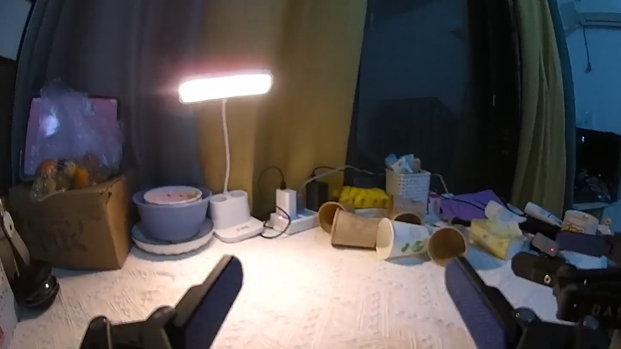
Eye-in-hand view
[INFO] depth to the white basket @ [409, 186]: 66.8 cm
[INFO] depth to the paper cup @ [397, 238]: 43.2 cm
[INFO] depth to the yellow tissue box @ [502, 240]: 43.4 cm
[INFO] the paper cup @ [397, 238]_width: 6.1 cm
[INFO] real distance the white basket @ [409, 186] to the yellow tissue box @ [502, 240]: 29.1 cm
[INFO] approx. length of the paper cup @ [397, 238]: 9.3 cm
